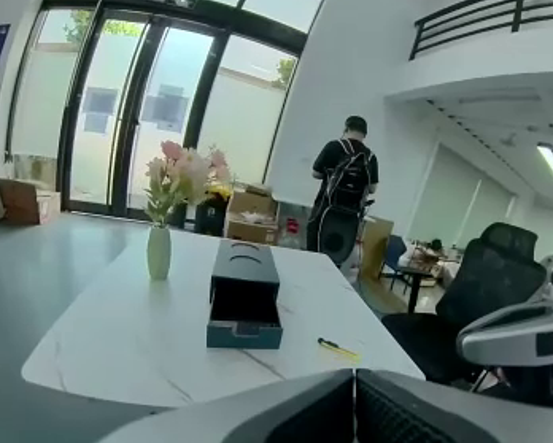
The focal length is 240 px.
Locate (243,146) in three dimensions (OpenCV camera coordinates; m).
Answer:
(-0.436, -0.954, 3.170)

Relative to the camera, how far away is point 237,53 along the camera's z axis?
112.64 inches

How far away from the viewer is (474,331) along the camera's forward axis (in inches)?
5.43

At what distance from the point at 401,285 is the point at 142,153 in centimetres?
418.0

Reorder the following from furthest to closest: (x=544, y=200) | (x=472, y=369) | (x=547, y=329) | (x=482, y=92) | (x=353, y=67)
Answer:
(x=544, y=200) > (x=353, y=67) > (x=482, y=92) > (x=472, y=369) > (x=547, y=329)

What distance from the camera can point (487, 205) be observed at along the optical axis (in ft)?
12.689

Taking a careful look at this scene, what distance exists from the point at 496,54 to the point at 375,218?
97.23 inches

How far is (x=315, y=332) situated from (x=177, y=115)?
3179 mm

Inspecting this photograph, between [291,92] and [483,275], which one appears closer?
[483,275]

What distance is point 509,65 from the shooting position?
1175 mm

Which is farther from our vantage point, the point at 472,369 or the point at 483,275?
the point at 483,275

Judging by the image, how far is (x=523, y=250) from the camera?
2.616 ft

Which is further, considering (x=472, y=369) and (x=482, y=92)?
(x=482, y=92)

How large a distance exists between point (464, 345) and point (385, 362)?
34.5 centimetres

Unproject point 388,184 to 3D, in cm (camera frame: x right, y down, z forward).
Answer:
(163.3, -58.9, 331.4)

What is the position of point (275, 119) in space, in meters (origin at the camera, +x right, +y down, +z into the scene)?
(-0.052, -1.326, 3.141)

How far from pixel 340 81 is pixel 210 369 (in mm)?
3371

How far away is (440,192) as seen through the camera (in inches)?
142.15

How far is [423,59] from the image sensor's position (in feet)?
7.427

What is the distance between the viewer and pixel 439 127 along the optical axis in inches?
125.00

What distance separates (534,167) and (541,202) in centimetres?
136.0

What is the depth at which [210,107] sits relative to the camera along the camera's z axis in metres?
2.983

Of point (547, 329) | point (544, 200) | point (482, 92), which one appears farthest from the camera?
point (544, 200)
